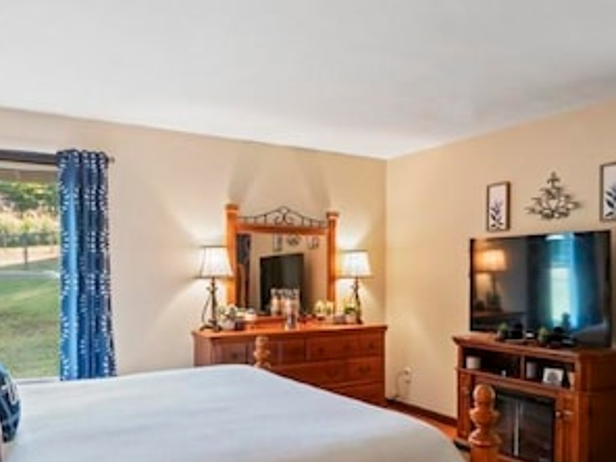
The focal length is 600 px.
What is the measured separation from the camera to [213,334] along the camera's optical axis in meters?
4.49

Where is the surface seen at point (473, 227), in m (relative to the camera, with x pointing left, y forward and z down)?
(-1.35, 4.80, -0.02)

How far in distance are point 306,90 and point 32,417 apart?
2321mm

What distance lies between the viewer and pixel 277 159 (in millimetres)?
5284

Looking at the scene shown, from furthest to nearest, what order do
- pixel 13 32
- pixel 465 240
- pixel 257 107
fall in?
pixel 465 240
pixel 257 107
pixel 13 32

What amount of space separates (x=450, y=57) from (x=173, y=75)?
154cm

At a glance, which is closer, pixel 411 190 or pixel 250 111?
pixel 250 111

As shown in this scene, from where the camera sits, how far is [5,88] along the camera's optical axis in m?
3.89

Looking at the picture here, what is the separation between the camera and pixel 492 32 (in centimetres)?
282

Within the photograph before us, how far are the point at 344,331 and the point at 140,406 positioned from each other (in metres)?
2.52

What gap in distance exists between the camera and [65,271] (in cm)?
437

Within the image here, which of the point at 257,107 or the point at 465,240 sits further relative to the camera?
the point at 465,240

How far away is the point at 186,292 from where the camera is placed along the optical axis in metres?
4.81

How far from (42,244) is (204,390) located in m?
2.27

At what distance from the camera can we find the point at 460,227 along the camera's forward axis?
4931mm

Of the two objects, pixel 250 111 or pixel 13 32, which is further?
pixel 250 111

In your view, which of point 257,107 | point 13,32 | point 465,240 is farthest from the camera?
point 465,240

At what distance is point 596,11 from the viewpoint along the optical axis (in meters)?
2.55

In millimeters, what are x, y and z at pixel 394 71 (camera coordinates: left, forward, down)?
(-491, 3400, -872)

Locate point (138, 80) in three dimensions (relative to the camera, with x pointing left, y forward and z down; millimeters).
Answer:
(958, 3635, -851)

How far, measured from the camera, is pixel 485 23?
8.96ft

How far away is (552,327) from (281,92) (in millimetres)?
2293

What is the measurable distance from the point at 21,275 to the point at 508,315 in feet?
11.4
